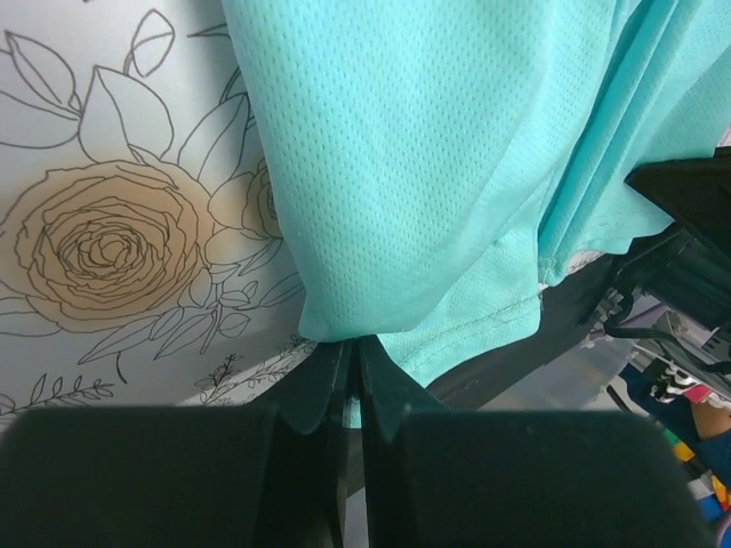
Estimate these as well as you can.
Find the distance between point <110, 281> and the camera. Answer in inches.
3.7 inches
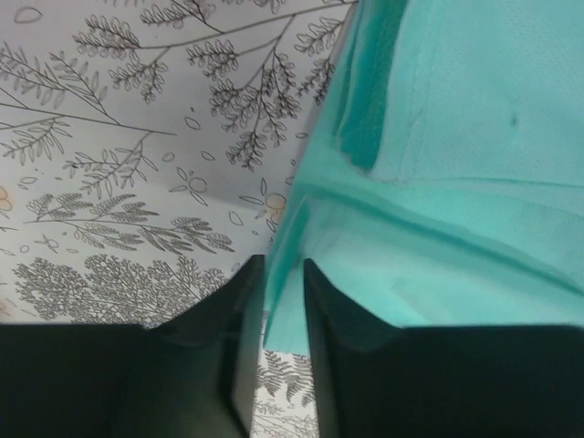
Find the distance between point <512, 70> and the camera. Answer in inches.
4.6 inches
